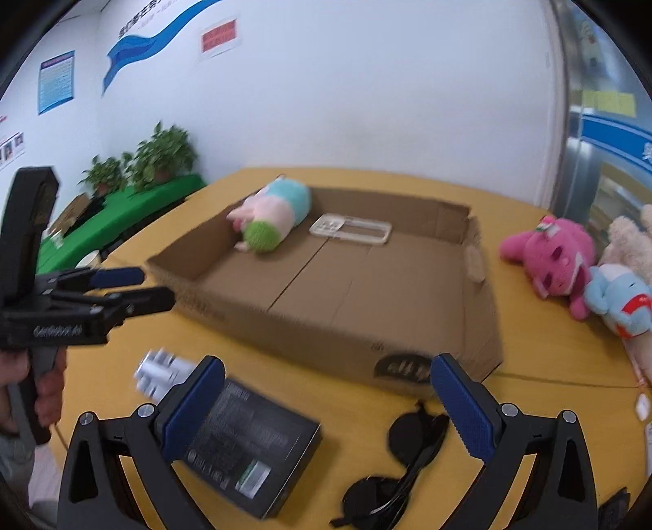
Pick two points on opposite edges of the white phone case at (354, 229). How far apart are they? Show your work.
Physical size ≈ 15.5 cm
Opposite edges: (314, 223), (390, 235)
Size in the image = sqrt((390 - 314)^2 + (235 - 223)^2) = 77 px
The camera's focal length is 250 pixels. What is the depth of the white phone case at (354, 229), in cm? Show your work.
Depth = focal length * physical size / size in the image = 250 * 15.5 / 77 = 50.3 cm
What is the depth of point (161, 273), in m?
0.288
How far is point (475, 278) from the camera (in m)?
0.264
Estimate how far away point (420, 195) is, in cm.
66.8
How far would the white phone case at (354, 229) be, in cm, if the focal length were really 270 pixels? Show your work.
Depth = focal length * physical size / size in the image = 270 * 15.5 / 77 = 54.4 cm
